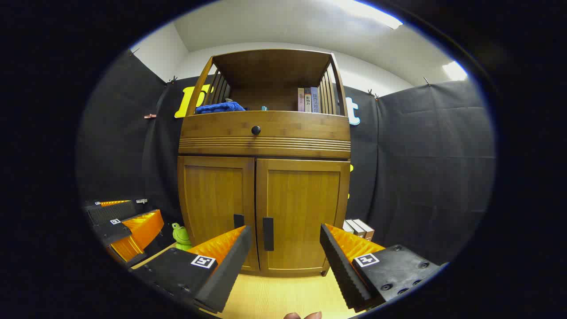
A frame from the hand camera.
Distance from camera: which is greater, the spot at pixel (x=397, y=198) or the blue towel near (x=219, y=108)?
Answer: the spot at pixel (x=397, y=198)
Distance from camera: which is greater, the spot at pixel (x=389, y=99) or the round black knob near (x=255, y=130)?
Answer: the spot at pixel (x=389, y=99)
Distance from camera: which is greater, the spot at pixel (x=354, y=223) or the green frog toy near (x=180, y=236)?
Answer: the spot at pixel (x=354, y=223)
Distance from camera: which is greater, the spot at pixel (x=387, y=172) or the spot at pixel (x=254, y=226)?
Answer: the spot at pixel (x=387, y=172)
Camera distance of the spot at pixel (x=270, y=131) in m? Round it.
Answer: 0.41 m
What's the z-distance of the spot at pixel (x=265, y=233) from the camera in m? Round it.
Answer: 0.36 m
